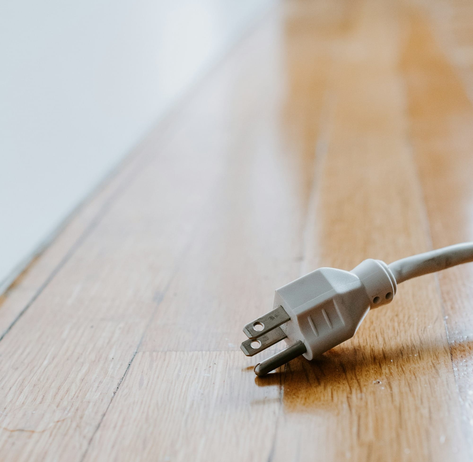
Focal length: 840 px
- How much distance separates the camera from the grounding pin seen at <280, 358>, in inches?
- 11 in
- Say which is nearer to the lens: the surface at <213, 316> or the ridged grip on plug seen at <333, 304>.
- The ridged grip on plug seen at <333, 304>
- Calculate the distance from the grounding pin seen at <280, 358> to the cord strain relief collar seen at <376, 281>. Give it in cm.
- 4 cm
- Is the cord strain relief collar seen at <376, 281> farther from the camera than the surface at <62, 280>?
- Nope
